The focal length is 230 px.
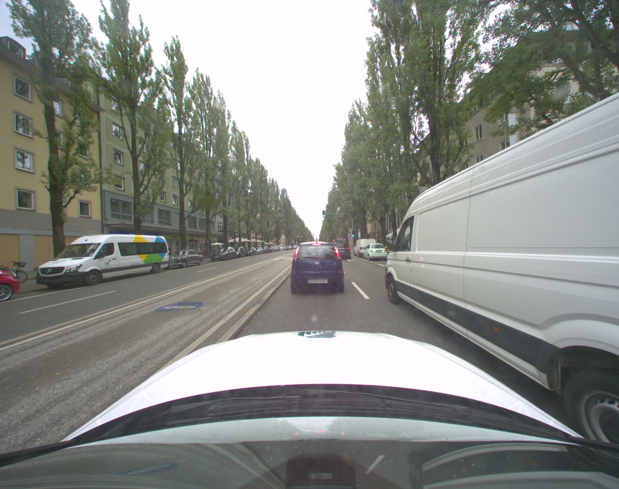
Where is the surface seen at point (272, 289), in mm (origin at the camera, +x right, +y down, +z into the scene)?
(-1317, 1457, 7339)

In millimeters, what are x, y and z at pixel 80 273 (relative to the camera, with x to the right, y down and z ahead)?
(-10679, 1375, 10595)

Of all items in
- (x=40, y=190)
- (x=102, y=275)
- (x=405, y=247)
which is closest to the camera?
(x=405, y=247)

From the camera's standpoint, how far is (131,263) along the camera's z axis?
1340 centimetres

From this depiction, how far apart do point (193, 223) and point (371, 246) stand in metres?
34.7

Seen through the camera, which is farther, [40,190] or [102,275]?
[40,190]

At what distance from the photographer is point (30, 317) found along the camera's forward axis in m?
5.69

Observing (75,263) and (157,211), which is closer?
(75,263)

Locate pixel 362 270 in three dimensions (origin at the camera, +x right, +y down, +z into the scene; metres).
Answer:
(2.74, 1.51, 12.93)

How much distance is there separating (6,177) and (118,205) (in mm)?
11335

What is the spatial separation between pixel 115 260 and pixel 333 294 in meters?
12.5

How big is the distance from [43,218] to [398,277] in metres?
27.7

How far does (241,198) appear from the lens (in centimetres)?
4959

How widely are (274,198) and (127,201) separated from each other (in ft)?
175

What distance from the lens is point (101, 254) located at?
11.6 m

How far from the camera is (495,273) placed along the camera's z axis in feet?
7.88

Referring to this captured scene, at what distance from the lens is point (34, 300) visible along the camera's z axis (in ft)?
26.1

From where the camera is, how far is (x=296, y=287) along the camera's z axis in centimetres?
710

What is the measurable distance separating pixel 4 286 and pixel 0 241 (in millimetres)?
13919

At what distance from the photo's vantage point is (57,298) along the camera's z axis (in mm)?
8195

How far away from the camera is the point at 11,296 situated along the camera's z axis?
27.2 ft

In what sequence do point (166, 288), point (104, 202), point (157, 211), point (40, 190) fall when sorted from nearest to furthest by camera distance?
point (166, 288), point (40, 190), point (104, 202), point (157, 211)
